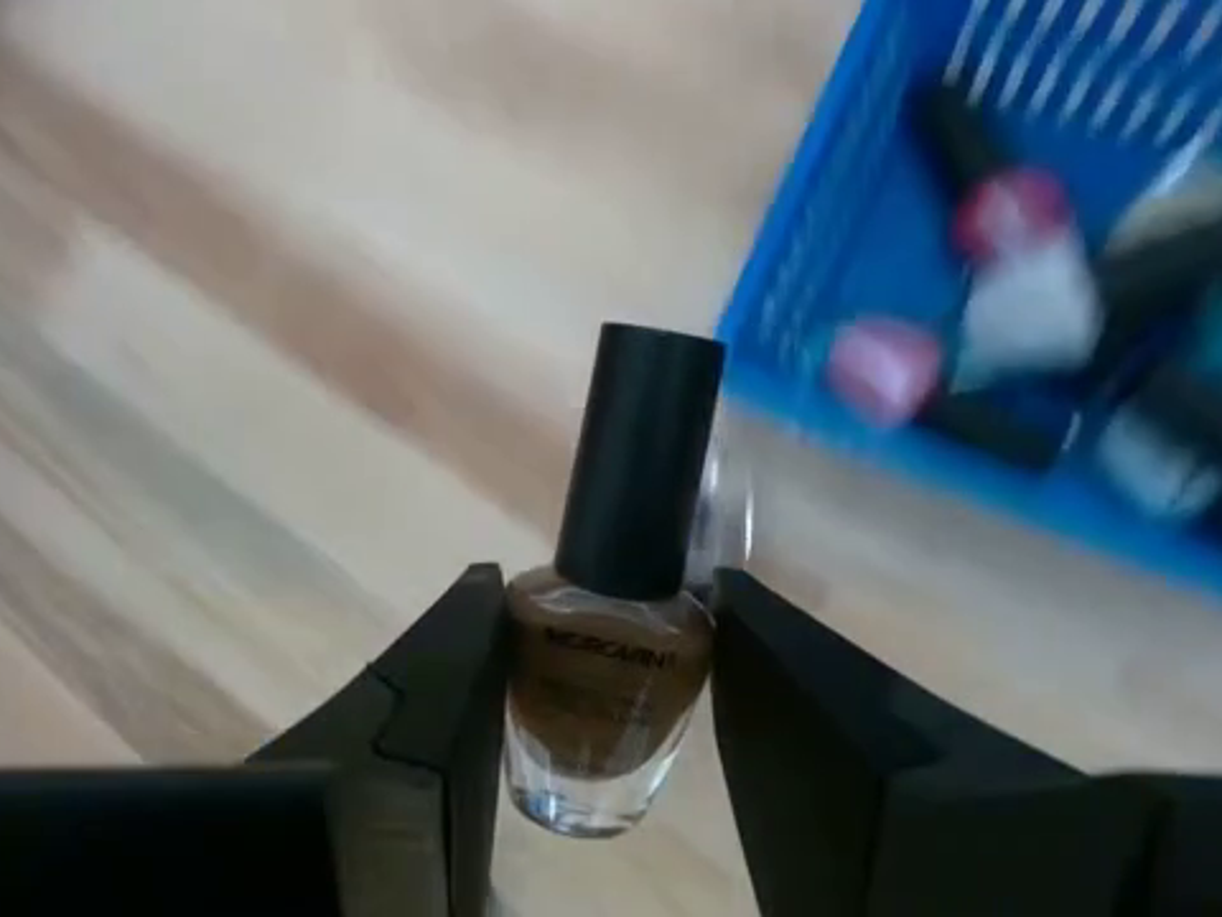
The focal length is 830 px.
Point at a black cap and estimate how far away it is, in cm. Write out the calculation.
Pixel: (637, 472)
Endpoints: (614, 597), (663, 332)
Apparent span = sqrt((663 - 614)^2 + (597 - 332)^2) = 269 px
Physical span: about 3.0 cm
Depth = focal length * physical span / apparent span = 830 * 3.0 / 269 = 9.3 cm
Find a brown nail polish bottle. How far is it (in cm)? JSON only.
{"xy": [602, 689], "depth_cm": 9.2}
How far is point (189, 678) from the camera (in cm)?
25.8
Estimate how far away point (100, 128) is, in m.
0.29
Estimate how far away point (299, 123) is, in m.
0.27
